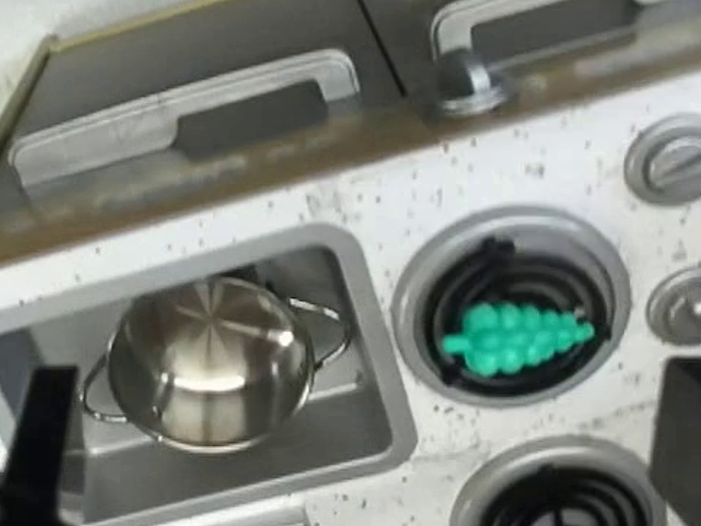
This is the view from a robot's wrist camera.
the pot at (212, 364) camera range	678 mm
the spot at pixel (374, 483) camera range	715 mm
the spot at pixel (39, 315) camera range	634 mm
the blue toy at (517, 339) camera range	626 mm
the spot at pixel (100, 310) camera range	670 mm
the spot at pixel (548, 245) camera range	624 mm
